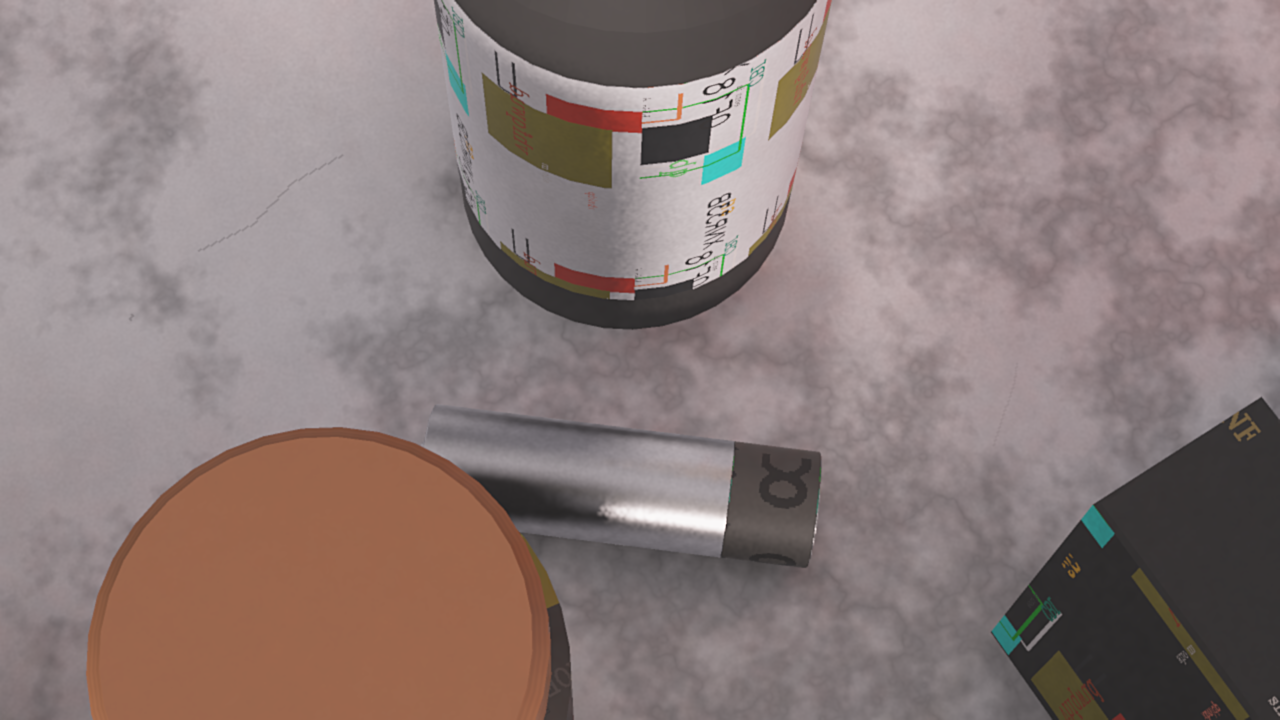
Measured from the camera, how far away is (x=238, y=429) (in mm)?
374

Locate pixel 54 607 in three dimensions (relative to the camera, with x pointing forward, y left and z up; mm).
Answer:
(362, 105, -44)

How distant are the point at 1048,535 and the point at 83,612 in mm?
176

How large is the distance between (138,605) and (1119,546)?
136 millimetres

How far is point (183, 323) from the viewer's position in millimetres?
382

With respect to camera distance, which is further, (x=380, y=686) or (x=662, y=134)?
(x=662, y=134)

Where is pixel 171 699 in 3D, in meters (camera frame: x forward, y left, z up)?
(0.238, 0.056, -0.040)

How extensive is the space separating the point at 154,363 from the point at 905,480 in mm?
142

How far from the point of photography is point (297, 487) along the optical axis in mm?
248

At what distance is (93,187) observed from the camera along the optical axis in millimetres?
391

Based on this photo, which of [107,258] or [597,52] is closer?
[597,52]

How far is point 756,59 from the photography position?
0.973ft

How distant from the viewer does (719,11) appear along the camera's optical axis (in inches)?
10.98

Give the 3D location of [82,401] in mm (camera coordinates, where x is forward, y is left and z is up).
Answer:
(376, 104, -8)

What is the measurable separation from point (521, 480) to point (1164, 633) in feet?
0.38

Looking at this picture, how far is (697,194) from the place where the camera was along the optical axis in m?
0.33

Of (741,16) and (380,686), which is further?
(741,16)

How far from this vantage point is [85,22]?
40.4 centimetres

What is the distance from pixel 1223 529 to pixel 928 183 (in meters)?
0.13

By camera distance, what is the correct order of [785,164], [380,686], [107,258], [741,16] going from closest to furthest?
[380,686] → [741,16] → [785,164] → [107,258]

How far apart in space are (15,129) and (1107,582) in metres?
0.23

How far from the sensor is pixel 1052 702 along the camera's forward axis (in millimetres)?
352

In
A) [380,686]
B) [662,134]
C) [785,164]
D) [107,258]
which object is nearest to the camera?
[380,686]
